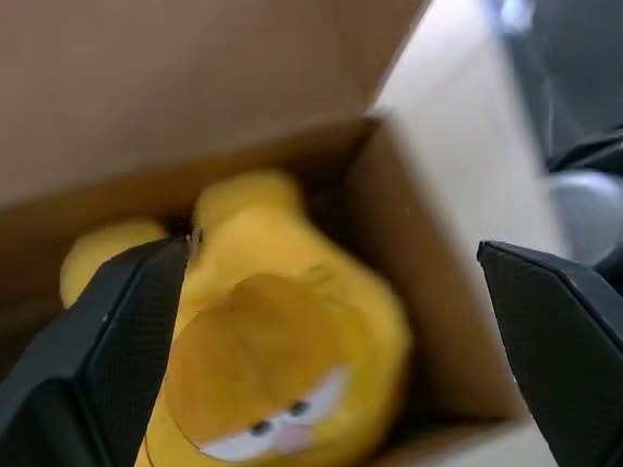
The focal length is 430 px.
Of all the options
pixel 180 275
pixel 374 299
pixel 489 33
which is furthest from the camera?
pixel 489 33

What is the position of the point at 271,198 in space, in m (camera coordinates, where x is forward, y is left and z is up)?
(0.140, 0.013, 0.012)

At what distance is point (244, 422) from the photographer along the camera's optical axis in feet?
0.370

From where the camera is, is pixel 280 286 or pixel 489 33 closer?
pixel 280 286

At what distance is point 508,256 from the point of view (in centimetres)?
8.9

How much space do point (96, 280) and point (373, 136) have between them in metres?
0.100

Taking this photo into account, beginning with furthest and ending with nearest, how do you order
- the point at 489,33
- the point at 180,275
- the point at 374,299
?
the point at 489,33 > the point at 374,299 > the point at 180,275

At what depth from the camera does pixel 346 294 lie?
5.08 inches

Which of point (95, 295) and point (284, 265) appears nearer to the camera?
point (95, 295)

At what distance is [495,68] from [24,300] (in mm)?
242

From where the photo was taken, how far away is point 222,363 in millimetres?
116

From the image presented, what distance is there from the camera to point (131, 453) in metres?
0.071

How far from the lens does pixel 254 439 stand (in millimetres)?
113

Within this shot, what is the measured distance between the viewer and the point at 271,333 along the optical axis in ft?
0.393

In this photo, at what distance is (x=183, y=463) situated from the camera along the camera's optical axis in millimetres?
111

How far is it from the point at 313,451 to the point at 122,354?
73 millimetres

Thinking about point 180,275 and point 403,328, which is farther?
point 403,328

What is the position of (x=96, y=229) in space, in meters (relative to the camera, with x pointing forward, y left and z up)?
(0.141, 0.071, 0.001)

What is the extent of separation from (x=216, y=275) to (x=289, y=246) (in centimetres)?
2.4

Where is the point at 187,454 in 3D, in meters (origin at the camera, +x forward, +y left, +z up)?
(0.111, 0.032, -0.057)

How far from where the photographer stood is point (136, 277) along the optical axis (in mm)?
71

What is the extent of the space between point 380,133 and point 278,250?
5.1cm
